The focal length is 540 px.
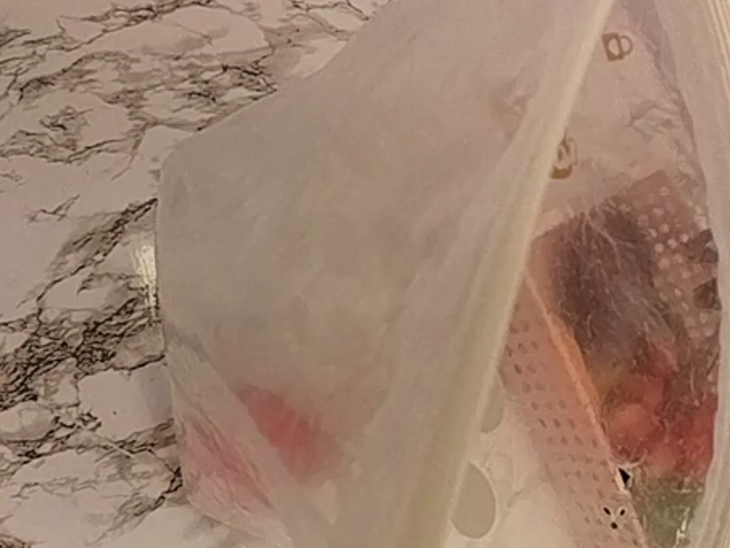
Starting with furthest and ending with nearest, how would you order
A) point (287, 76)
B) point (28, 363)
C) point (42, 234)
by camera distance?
point (287, 76), point (42, 234), point (28, 363)

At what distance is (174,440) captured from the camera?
29.6 cm

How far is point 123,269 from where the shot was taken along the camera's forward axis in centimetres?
31.0

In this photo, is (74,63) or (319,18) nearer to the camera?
(74,63)

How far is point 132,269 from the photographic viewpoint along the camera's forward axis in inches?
12.30

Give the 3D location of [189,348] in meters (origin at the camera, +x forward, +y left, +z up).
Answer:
(0.297, 0.100, -0.042)

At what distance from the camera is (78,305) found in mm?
295

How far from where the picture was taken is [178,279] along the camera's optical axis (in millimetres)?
307

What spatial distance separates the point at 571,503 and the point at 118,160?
1.375 feet

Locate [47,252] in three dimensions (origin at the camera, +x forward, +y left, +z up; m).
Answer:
(0.295, 0.194, 0.016)

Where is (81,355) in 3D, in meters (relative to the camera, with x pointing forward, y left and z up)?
(0.288, 0.167, -0.045)

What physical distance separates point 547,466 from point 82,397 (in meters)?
0.334

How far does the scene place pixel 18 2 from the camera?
0.321 meters

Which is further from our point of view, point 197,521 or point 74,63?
point 74,63

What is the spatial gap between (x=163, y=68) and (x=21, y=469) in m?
0.279

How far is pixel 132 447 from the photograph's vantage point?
28.6cm

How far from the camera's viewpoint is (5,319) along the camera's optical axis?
0.903ft

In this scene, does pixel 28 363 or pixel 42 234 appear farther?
pixel 42 234

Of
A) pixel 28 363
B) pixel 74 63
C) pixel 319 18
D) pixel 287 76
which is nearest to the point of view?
pixel 28 363

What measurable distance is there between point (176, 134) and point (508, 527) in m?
0.368

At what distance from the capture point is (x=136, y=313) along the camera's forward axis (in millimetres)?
307

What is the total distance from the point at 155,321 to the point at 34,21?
24.6 cm

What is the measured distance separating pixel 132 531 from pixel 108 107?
0.887ft
